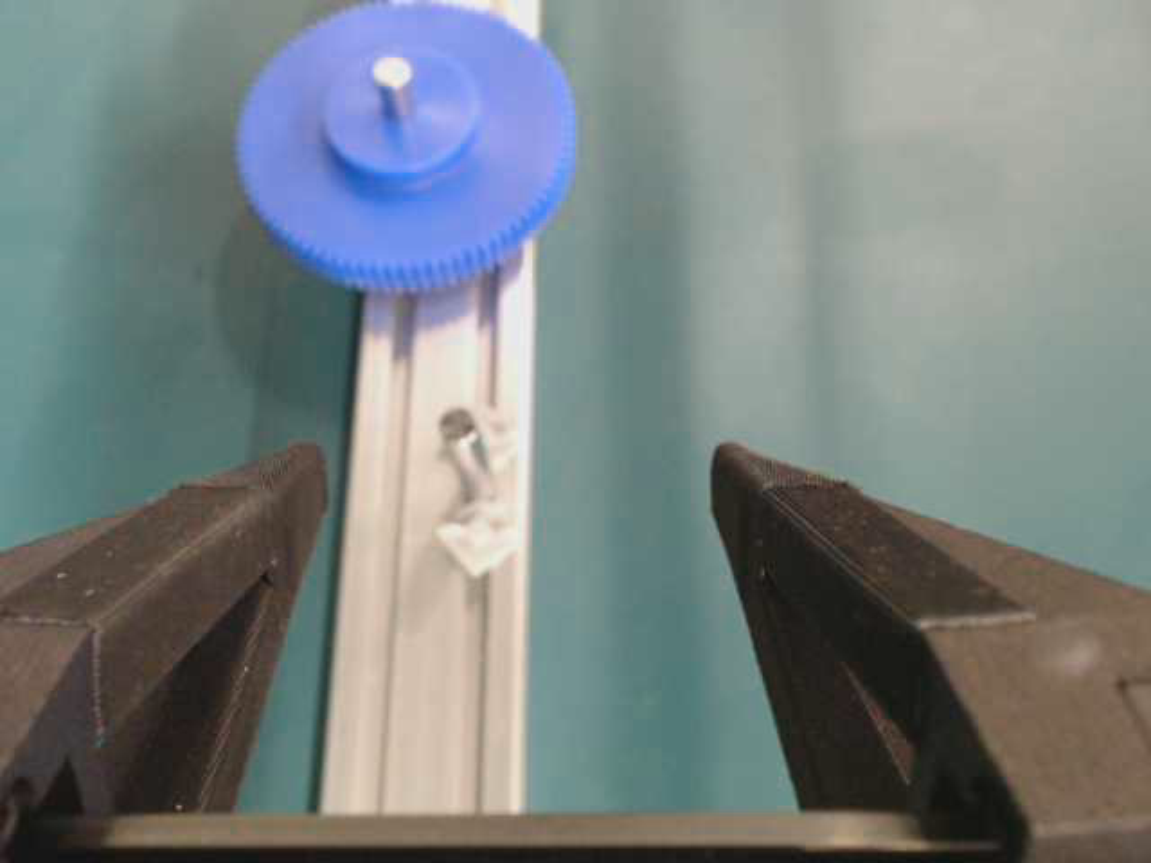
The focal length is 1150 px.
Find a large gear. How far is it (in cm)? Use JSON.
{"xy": [405, 139], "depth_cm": 40.5}
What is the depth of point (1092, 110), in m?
0.47
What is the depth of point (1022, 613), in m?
0.10
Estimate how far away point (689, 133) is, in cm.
47.7
